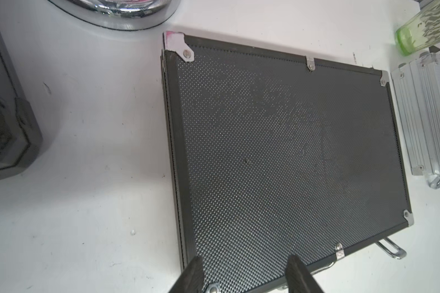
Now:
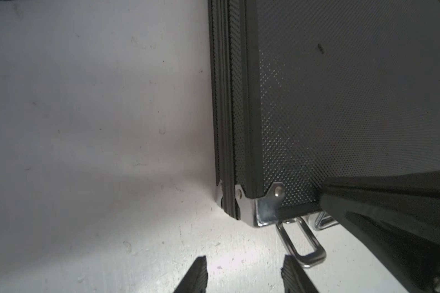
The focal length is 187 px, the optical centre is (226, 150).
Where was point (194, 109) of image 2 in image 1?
[159, 208]
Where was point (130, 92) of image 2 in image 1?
[106, 209]
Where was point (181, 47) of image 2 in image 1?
[145, 162]
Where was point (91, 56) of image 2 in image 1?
[75, 190]
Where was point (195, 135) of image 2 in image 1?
[161, 229]
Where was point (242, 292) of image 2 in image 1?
out of view
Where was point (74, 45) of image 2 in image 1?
[63, 186]
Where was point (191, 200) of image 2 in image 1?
[161, 284]
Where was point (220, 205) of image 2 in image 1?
hidden
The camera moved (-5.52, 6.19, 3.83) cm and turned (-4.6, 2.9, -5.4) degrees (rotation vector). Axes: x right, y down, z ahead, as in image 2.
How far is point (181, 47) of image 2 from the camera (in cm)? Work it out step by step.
Same point in image 1: (145, 162)
Lens distortion: small, but non-square pixels can throw off triangulation
Depth ≈ 14.2 cm
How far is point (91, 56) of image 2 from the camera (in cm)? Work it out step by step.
Same point in image 1: (75, 190)
Lens distortion: small, but non-square pixels can throw off triangulation
Depth ≈ 11.7 cm
